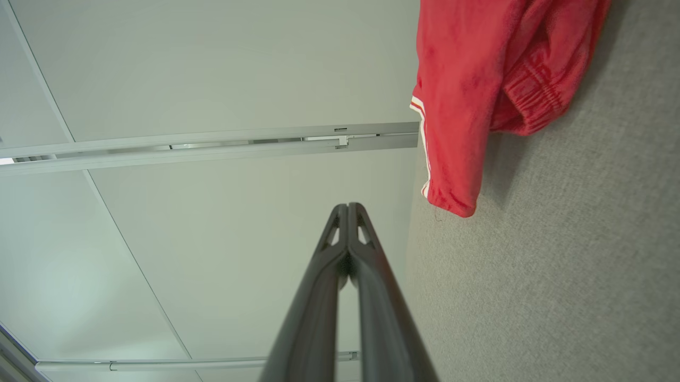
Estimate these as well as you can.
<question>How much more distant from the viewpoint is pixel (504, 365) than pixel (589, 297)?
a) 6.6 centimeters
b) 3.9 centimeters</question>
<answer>a) 6.6 centimeters</answer>
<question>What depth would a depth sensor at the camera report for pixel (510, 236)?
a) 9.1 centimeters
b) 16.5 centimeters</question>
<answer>b) 16.5 centimeters</answer>
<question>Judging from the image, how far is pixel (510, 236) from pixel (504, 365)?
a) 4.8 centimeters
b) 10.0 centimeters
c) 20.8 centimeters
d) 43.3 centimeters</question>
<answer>b) 10.0 centimeters</answer>
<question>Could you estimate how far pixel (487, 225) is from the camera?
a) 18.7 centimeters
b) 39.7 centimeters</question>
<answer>a) 18.7 centimeters</answer>
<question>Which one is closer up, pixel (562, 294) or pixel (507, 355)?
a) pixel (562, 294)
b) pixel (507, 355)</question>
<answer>a) pixel (562, 294)</answer>
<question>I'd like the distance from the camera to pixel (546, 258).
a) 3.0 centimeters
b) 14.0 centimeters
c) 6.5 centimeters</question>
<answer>b) 14.0 centimeters</answer>
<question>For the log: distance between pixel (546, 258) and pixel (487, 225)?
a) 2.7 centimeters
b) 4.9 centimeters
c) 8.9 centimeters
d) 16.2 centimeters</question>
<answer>b) 4.9 centimeters</answer>
